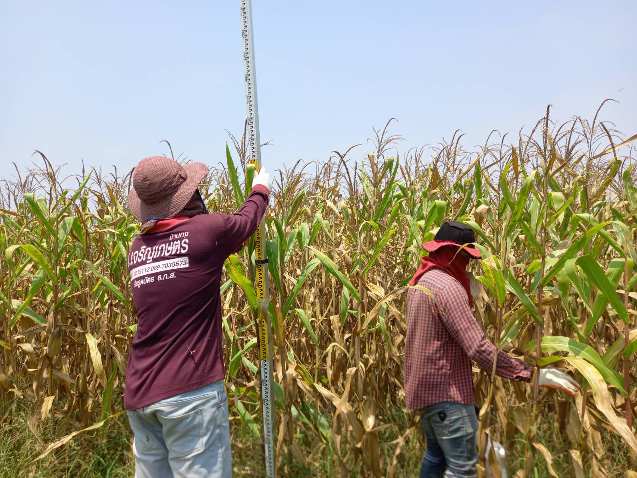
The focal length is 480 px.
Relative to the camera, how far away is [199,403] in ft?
6.70

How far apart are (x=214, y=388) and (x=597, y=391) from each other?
1591mm

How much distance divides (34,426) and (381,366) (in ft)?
7.58

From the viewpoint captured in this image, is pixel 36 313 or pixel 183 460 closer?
pixel 183 460

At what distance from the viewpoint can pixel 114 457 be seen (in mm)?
3266

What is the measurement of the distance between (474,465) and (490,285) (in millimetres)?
842

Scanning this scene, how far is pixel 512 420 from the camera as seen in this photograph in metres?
2.47

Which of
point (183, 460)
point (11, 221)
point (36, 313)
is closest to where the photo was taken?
point (183, 460)

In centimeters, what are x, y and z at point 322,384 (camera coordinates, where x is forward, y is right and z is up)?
(329, 3, -99)

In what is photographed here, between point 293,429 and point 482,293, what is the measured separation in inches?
54.0

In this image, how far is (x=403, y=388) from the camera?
2916 millimetres

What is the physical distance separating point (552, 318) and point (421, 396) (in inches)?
42.2

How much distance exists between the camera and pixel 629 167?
3387mm

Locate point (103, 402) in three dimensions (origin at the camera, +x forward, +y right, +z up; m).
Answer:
(3.07, -1.37, -1.04)

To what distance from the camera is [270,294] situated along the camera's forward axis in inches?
113

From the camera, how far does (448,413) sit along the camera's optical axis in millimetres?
2232

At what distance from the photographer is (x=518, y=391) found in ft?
7.89

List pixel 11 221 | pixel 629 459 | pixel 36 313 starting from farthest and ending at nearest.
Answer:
pixel 11 221 > pixel 36 313 > pixel 629 459

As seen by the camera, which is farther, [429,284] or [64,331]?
[64,331]

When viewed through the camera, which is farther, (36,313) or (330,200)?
(330,200)

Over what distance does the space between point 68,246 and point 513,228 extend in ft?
10.5

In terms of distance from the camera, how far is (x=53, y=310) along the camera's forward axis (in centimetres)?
308

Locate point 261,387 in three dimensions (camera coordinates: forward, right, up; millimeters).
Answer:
(2717, -323, -835)
